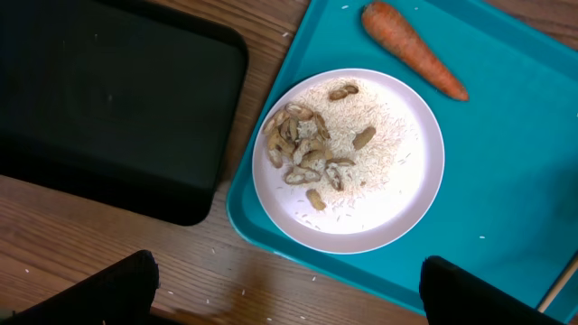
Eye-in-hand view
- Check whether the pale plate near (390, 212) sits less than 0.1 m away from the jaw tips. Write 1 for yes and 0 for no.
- 0
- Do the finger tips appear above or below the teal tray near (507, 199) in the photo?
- Below.
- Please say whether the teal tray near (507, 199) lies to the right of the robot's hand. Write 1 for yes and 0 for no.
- 1
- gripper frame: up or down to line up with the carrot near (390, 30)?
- Up.
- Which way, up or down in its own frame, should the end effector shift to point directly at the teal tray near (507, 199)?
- Down.
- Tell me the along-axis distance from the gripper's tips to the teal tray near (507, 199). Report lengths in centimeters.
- Approx. 19.3 cm.
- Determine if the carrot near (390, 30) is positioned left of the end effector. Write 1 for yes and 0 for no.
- 0
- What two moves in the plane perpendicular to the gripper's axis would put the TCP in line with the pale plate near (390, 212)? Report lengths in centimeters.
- Right 10.7 cm / down 11.2 cm.
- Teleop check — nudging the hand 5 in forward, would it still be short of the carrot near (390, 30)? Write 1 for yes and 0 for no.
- 1
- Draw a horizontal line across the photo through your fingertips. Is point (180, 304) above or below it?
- Below.
